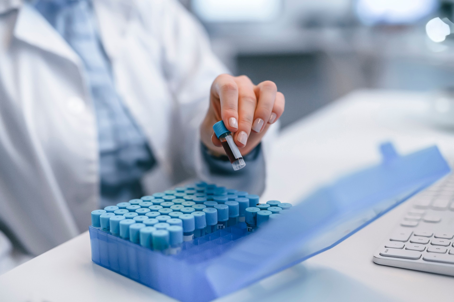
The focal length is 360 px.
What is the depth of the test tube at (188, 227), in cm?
29.5
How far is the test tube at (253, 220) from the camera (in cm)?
32.0
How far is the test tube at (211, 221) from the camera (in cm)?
31.0
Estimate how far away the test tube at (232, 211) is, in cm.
32.7
